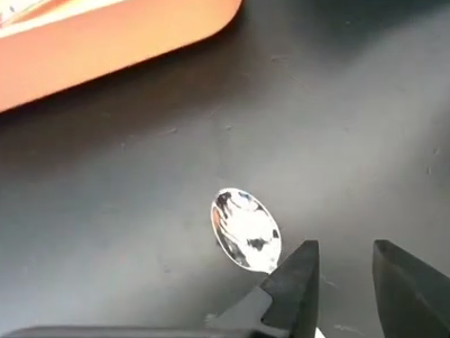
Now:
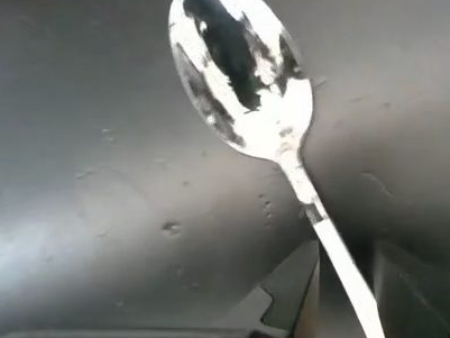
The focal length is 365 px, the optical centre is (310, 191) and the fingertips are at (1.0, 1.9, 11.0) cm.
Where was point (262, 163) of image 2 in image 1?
[258, 273]
